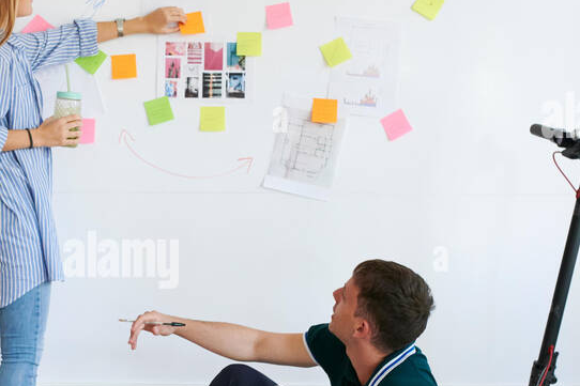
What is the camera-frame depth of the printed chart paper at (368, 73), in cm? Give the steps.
Edges: (363, 18), (363, 116)
True span across the line of sight ~ 29.3 cm
Span in pixels = 116 - 18 = 98 px
Focal length ~ 1160 px
Depth = focal length * true span / span in pixels = 1160 * 29.3 / 98 = 346.8 cm
